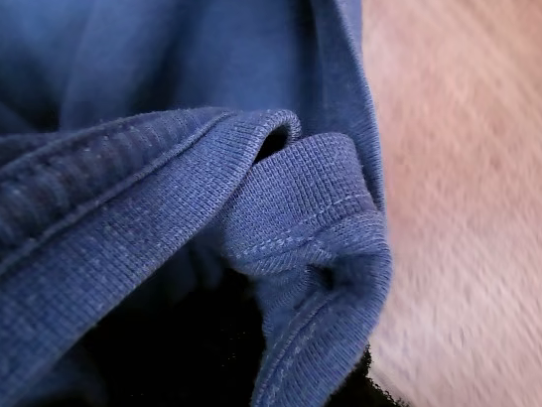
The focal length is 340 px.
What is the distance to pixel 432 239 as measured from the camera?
0.103 metres

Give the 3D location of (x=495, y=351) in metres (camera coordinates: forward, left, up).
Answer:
(0.098, -0.066, -0.044)

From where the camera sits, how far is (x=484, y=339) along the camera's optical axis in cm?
9.9

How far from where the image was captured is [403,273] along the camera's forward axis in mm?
103

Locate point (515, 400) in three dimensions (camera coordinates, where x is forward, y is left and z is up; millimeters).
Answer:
(96, -71, -57)

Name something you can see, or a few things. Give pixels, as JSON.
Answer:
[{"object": "T-shirt", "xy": [165, 222]}]

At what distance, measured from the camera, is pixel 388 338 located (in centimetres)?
10.1

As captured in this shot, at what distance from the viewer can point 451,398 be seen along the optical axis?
9.7 centimetres

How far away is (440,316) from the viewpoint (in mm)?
100

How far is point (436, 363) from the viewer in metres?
0.098

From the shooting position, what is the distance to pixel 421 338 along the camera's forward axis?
0.100 meters
